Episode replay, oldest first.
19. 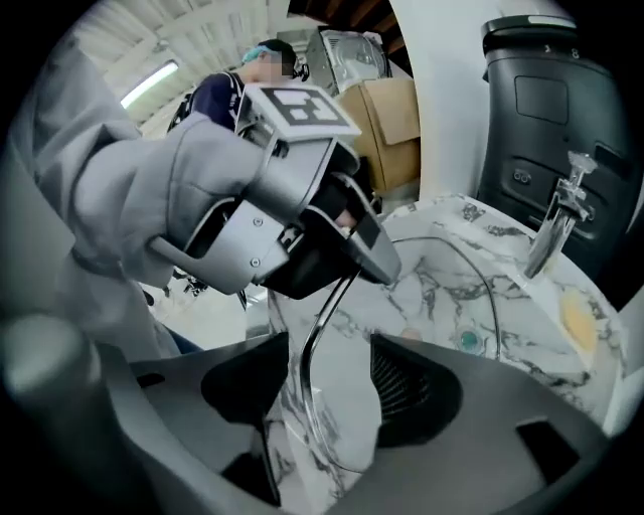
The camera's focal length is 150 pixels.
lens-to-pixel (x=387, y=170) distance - 58.5cm
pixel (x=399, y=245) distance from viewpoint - 28.1cm
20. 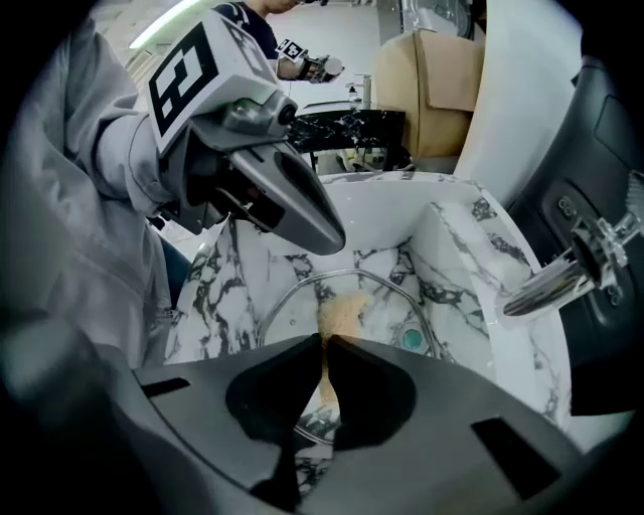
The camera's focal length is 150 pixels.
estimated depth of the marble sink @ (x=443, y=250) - 20.1cm
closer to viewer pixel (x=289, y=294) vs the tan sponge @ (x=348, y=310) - the tan sponge @ (x=348, y=310)
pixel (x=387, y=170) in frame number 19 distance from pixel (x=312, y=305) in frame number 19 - 63.9cm
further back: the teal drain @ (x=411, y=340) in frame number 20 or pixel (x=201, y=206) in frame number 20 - the teal drain @ (x=411, y=340) in frame number 20
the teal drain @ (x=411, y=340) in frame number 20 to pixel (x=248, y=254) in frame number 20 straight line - 32.1cm
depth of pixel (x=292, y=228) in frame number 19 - 14.1cm
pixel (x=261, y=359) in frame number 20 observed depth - 5.9cm
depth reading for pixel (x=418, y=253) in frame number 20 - 28.4cm
